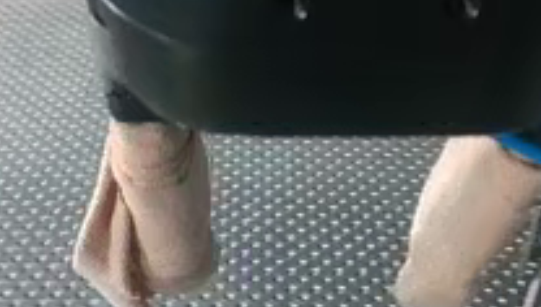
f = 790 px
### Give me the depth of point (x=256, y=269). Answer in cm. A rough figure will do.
I'd estimate 66 centimeters.

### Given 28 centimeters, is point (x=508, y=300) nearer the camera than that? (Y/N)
N

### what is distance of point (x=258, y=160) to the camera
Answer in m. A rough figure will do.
The camera is 0.78 meters from point (x=258, y=160).

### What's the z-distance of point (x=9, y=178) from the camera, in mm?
Maybe 746 millimeters.

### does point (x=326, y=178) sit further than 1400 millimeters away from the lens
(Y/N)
N

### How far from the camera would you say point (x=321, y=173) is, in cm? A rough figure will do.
Depth: 76 centimeters.

